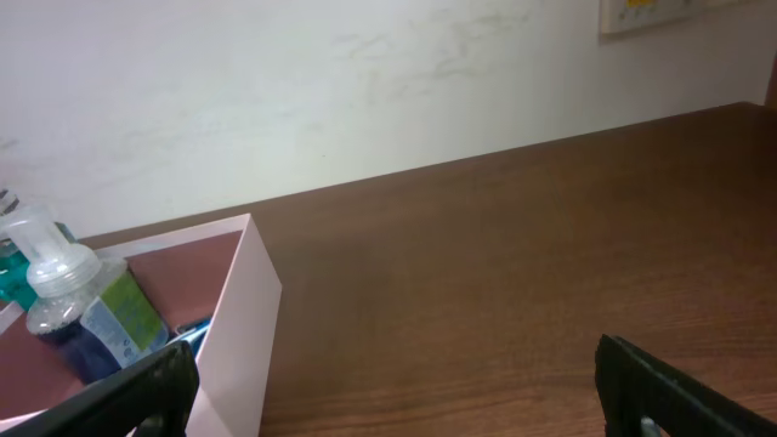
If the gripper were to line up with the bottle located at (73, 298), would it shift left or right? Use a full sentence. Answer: To reach the bottle located at (73, 298), the hand has to go left.
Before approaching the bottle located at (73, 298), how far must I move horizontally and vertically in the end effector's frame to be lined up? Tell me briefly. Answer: It's 22.9 cm left and 10.1 cm down.
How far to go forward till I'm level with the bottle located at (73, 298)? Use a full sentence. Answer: The gripper's remaining advance to be level with the bottle located at (73, 298) is 16.2 cm.
